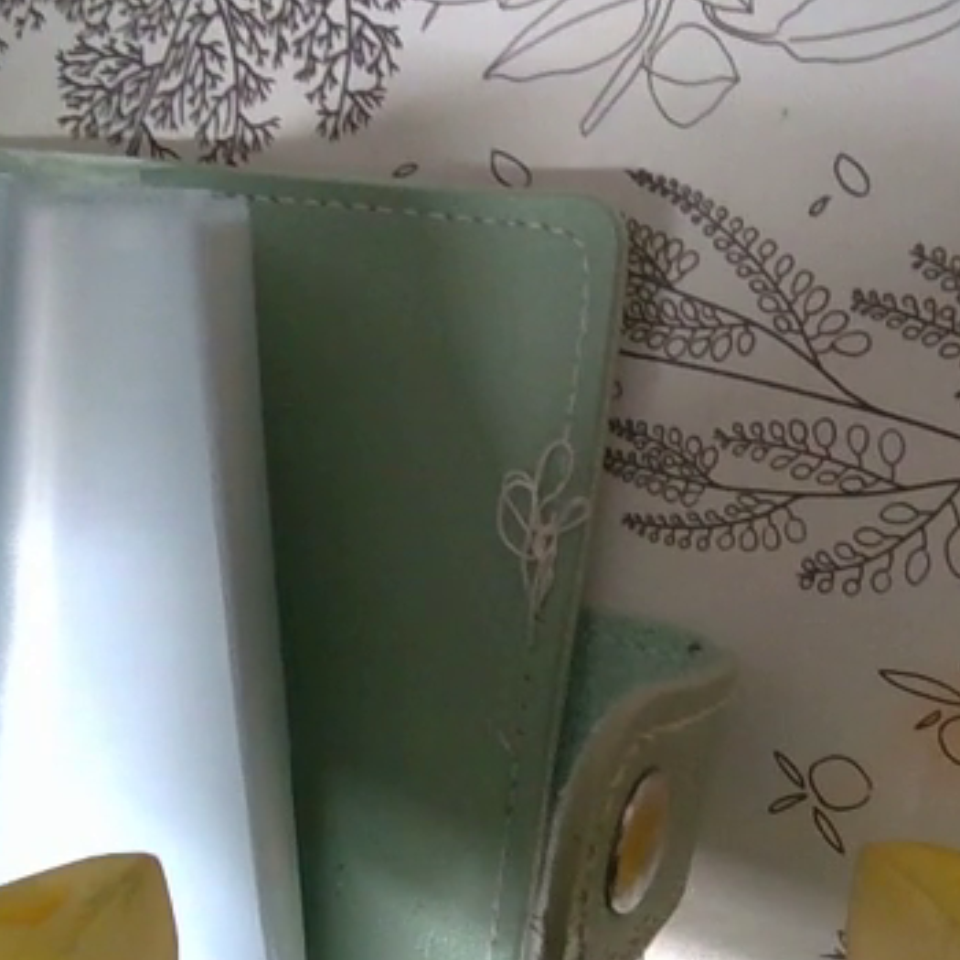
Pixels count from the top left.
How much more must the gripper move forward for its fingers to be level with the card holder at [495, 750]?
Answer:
Approximately 2.1 centimetres.
